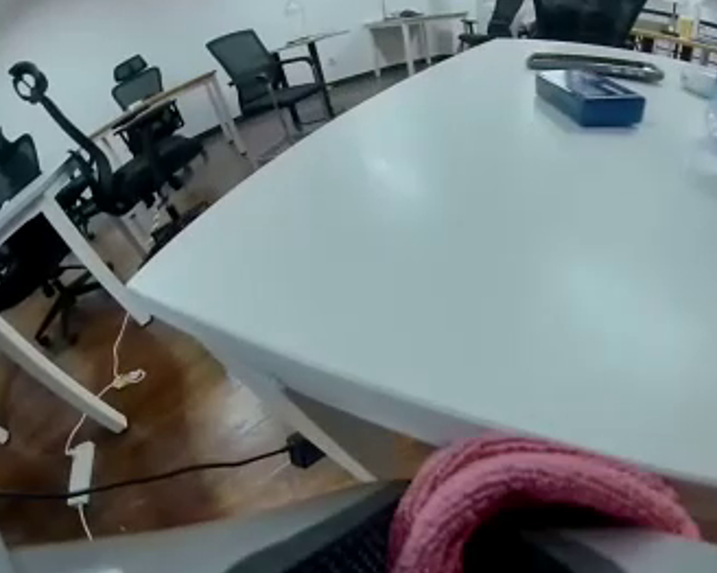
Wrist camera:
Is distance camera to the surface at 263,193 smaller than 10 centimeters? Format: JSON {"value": false}
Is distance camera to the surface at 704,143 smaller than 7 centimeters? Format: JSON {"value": false}
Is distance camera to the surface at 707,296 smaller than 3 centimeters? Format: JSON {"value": false}
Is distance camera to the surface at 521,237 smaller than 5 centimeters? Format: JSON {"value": false}
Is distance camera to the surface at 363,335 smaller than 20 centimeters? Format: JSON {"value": true}
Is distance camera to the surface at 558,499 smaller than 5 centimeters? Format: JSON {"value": false}
